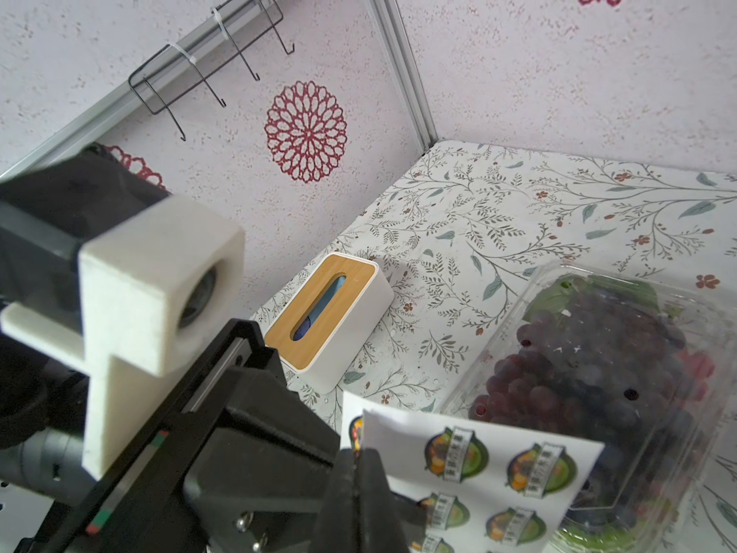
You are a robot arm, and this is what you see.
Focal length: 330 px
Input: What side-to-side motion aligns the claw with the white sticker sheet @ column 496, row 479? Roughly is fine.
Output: right by 4 centimetres
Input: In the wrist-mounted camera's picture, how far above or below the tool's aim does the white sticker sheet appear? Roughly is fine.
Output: down by 1 centimetre
